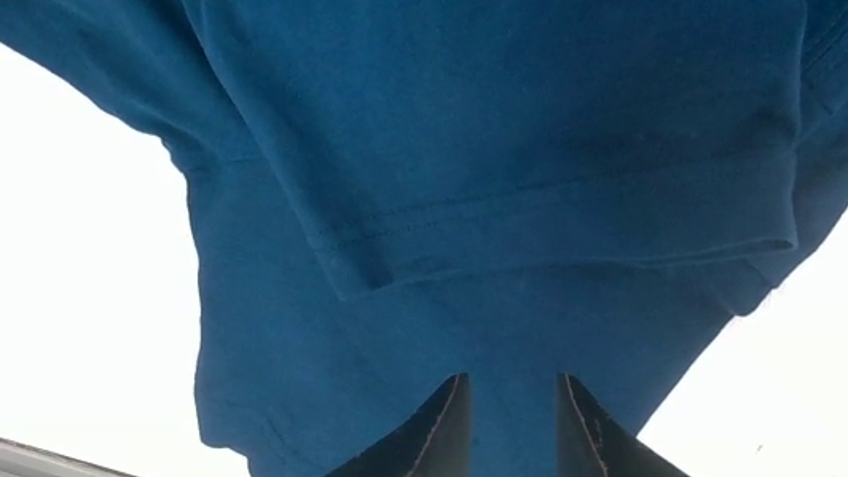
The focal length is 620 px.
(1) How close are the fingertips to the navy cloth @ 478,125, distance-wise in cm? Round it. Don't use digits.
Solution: Eight centimetres
